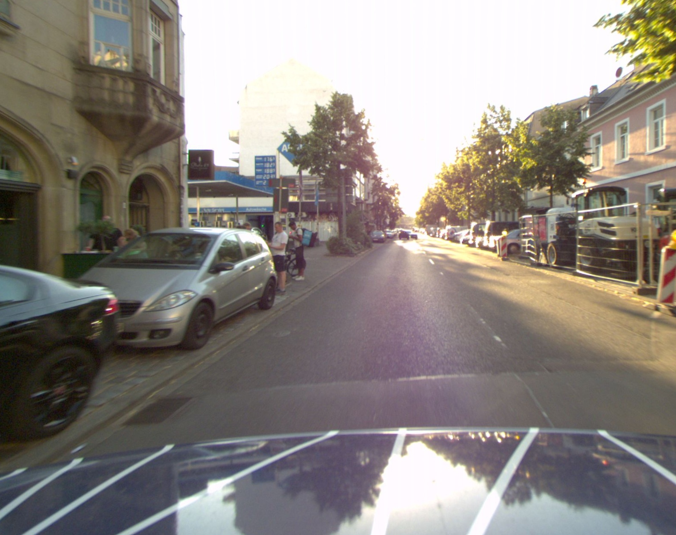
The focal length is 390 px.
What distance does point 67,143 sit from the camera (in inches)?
367

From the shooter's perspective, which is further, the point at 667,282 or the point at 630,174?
the point at 630,174

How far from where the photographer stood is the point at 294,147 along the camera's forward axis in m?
21.2

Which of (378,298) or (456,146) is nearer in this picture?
(378,298)

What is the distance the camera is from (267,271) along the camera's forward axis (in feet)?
26.2

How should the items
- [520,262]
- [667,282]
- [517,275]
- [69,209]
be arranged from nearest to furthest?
[667,282] < [69,209] < [517,275] < [520,262]

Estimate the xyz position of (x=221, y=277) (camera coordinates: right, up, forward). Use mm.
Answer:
(-1581, -123, 5966)

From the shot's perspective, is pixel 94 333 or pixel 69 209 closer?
pixel 94 333

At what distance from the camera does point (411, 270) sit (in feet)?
47.8

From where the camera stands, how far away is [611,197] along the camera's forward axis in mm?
10686

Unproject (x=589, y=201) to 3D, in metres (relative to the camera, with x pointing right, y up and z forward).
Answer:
(7.98, 2.05, 10.96)

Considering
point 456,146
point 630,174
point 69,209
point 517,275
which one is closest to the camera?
point 69,209

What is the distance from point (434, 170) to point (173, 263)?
229 feet

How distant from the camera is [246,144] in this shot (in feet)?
171

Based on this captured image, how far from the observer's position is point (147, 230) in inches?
534

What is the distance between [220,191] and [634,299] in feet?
88.6

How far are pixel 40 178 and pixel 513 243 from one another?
1976cm

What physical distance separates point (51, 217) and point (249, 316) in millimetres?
4728

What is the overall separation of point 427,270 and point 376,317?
8.39 m

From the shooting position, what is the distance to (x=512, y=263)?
16329mm

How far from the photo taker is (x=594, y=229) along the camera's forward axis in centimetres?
1061

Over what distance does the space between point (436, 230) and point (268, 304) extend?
68346 mm

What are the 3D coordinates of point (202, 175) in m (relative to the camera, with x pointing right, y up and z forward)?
(-4.31, 3.08, 13.61)
